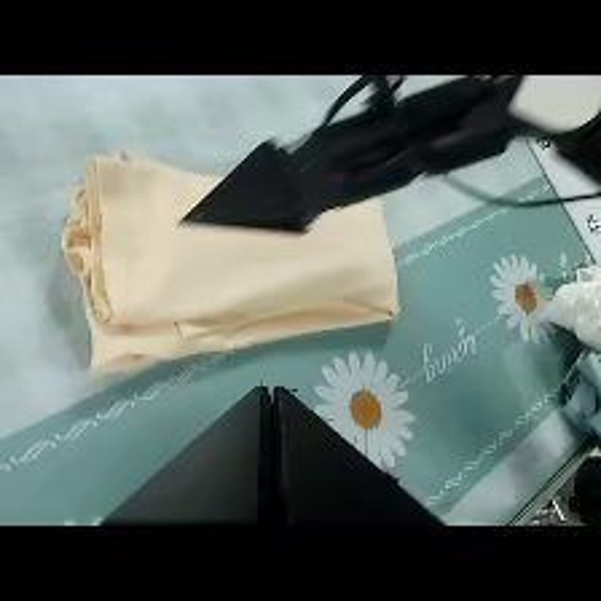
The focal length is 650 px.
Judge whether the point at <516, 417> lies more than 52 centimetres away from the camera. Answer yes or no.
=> Yes.
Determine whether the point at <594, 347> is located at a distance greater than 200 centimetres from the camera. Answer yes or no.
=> No.
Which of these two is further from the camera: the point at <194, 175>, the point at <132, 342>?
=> The point at <194, 175>.
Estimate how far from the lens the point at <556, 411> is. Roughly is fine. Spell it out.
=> Seventy-six centimetres.
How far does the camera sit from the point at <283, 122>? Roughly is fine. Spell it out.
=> Seventy centimetres.
